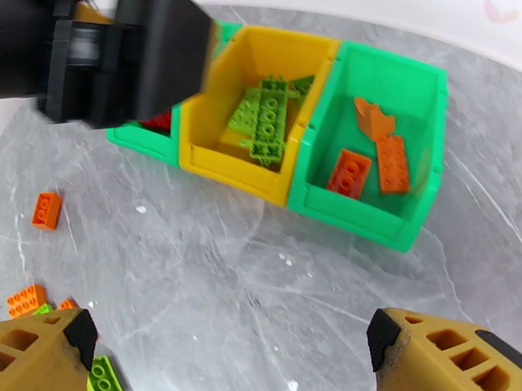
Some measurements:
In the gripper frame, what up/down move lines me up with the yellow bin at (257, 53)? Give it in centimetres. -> 4.3 cm up
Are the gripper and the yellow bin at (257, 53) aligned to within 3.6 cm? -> no
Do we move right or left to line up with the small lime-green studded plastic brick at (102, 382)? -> left
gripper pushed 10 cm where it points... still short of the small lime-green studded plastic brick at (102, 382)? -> no
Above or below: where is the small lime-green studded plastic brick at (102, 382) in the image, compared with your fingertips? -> below
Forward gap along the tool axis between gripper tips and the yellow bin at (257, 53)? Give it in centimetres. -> ~34.4 cm
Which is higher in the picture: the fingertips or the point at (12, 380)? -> the fingertips
